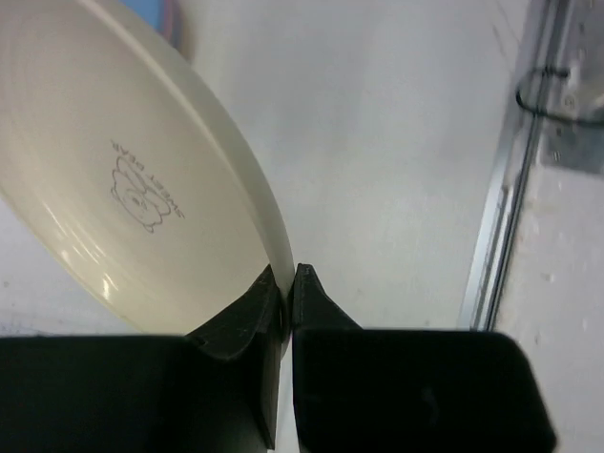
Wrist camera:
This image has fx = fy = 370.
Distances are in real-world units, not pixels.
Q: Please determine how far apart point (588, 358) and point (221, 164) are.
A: Around 46.1 centimeters
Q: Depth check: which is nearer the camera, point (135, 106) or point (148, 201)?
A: Point (135, 106)
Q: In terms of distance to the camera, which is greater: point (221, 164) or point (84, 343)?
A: Point (221, 164)
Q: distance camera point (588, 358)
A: Around 39.5 centimeters
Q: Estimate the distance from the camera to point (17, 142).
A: Around 19.2 centimeters
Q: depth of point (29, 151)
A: Around 19.5 centimeters
